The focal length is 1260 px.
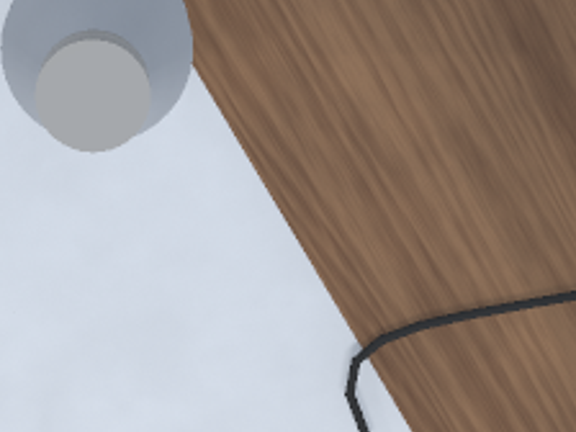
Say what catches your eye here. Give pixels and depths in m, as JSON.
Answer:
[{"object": "bottle", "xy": [96, 11], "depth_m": 0.344}]

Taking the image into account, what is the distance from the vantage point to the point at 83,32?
0.33 metres

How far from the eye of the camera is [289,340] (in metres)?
0.56

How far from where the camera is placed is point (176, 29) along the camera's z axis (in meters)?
0.37

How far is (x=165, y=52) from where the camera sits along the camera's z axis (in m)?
0.36

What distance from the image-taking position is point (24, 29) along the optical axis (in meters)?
0.36

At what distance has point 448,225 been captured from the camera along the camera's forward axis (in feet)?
1.80

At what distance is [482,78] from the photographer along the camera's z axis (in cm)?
52.8
